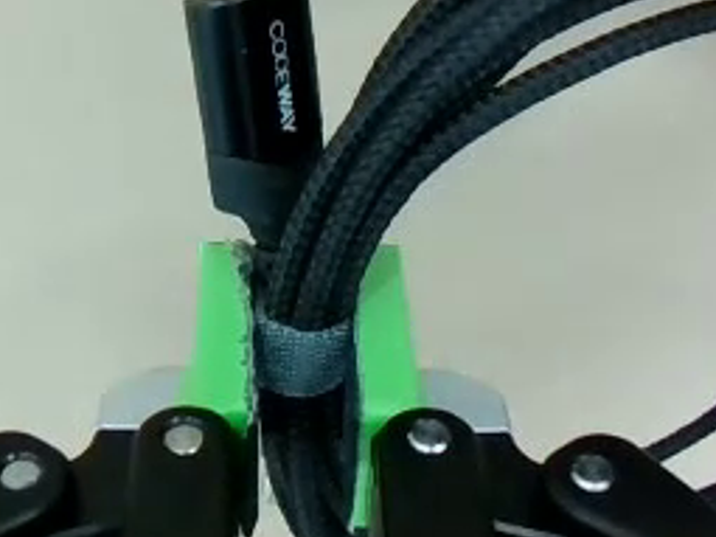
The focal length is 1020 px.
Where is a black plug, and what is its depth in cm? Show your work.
Location: (248, 26)
Opposite edges: (203, 121), (317, 105)
Apparent size = √((317 − 203)² + (121 − 105)²) = 115 px
Actual size ≈ 1.5 cm
Depth = focal length × actual size / apparent size = 1020 × 1.5 / 115 = 13.3 cm
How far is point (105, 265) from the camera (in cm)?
26.4
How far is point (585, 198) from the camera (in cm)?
25.3
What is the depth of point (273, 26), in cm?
13.0
